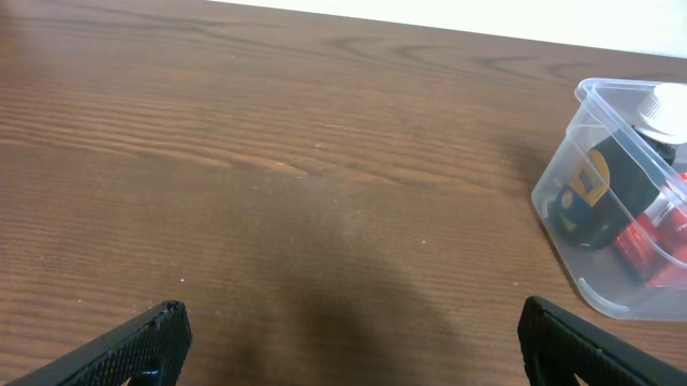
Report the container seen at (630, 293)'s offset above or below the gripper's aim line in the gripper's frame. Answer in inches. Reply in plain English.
The up/down offset of the container seen at (630, 293) from the tool axis, in the gripper's own frame, is 2.6 inches down.
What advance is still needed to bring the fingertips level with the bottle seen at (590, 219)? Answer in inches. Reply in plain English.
The remaining forward travel before the fingers are even with the bottle seen at (590, 219) is 4.7 inches.
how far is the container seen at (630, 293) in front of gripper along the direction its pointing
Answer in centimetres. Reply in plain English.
The fingertips would come level with the container seen at (630, 293) after a forward move of 8.4 centimetres.
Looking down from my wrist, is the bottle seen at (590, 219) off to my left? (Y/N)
N
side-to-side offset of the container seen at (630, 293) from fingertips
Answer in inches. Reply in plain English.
Laterally, the container seen at (630, 293) lies away from the gripper tips by 6.5 inches right.
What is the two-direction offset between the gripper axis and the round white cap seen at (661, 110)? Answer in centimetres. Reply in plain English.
In the gripper frame, pointing the fingers straight at the round white cap seen at (661, 110) calls for a shift of 17.1 centimetres right and 3.1 centimetres up.
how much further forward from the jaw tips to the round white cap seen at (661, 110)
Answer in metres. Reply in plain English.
The along-axis distance from the fingertips to the round white cap seen at (661, 110) works out to 0.117 metres.
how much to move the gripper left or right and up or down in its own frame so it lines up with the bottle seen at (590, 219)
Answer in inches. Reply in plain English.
To line the gripper up with the bottle seen at (590, 219) in its own frame, it should move 6.2 inches right and 1.5 inches down.
